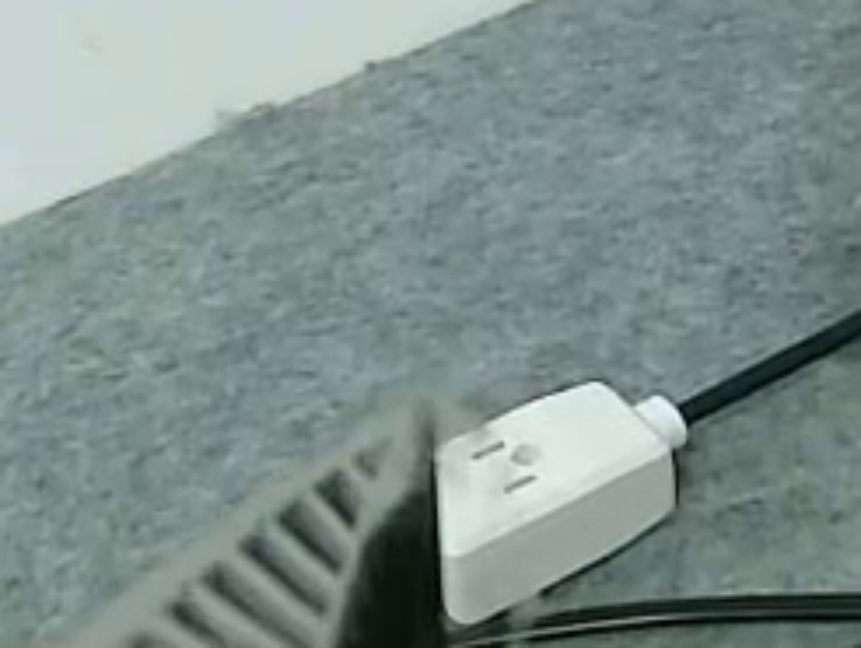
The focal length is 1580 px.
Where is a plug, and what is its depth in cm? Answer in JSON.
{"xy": [565, 481], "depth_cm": 29.1}
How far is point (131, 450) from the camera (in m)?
0.371
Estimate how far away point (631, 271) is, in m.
0.376
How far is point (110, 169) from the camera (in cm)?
47.3
